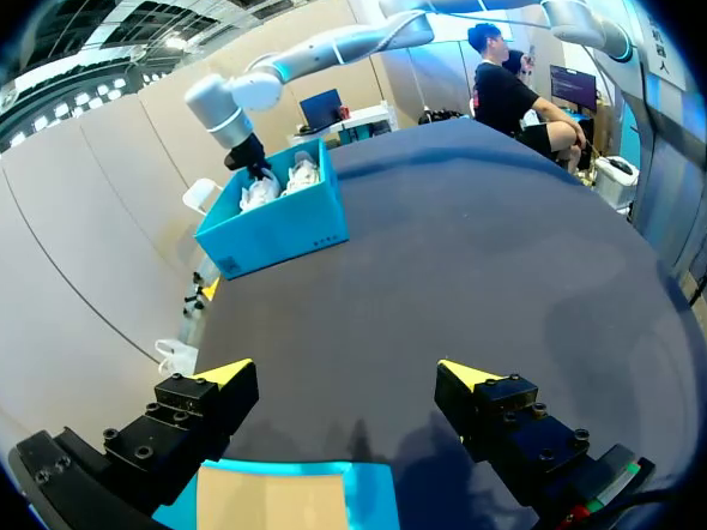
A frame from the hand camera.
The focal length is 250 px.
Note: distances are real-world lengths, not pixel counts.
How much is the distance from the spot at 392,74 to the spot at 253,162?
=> My estimate is 76.6 inches.
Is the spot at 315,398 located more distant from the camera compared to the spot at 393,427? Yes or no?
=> yes
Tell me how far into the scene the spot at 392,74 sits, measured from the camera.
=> That's 70.0 inches.
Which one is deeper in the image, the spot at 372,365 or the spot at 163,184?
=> The spot at 163,184, I'd say.
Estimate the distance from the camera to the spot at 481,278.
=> It's 14.1 inches away.
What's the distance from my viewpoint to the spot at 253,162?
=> Roughly 23.7 inches from the viewpoint.
